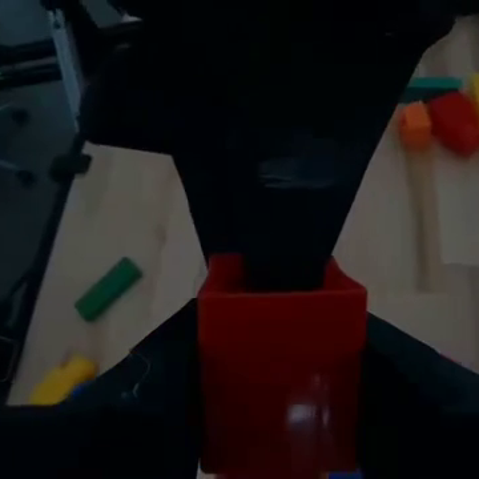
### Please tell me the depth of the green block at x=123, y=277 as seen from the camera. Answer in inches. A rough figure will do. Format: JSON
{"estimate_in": 18}

